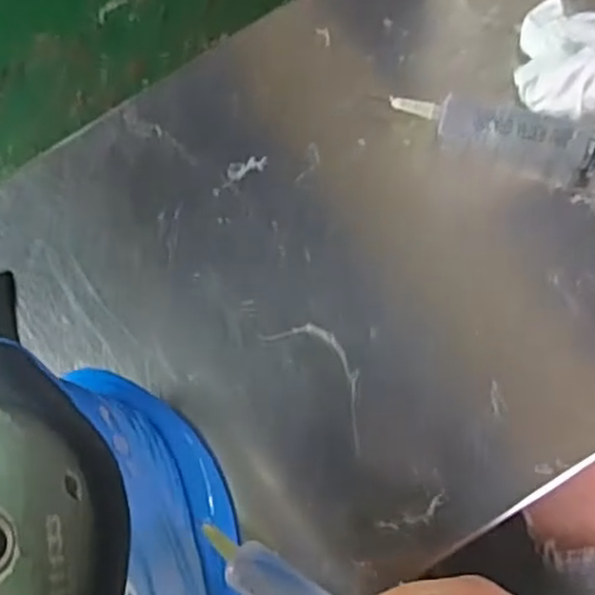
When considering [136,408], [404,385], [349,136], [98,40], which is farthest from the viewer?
[98,40]

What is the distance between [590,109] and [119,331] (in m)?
0.21

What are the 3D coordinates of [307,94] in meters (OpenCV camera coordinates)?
(0.005, -0.086, 0.338)

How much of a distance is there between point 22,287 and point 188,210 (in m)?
0.08

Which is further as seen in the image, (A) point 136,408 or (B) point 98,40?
(B) point 98,40

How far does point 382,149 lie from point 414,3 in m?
0.07

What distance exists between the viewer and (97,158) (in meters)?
0.34

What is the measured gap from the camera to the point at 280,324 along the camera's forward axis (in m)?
0.31

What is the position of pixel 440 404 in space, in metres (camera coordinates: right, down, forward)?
(0.057, 0.043, 0.294)

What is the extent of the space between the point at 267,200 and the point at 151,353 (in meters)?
0.08

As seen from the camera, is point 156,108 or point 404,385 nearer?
point 404,385

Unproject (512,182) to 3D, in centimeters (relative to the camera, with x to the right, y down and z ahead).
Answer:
(8.9, -4.6, 31.8)

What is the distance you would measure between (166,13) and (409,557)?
28.6 cm

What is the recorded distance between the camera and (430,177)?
0.32 m

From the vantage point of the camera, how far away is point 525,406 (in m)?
0.29

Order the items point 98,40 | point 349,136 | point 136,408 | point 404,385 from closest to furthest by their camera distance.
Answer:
point 136,408, point 404,385, point 349,136, point 98,40

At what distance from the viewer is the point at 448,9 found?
345mm

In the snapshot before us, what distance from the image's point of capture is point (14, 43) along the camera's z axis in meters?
0.39

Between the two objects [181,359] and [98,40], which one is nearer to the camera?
[181,359]

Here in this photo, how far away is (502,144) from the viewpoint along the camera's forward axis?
320mm

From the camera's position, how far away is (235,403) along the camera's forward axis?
300 millimetres

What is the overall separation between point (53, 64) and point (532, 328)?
26.4cm

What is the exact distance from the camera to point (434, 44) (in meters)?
0.34
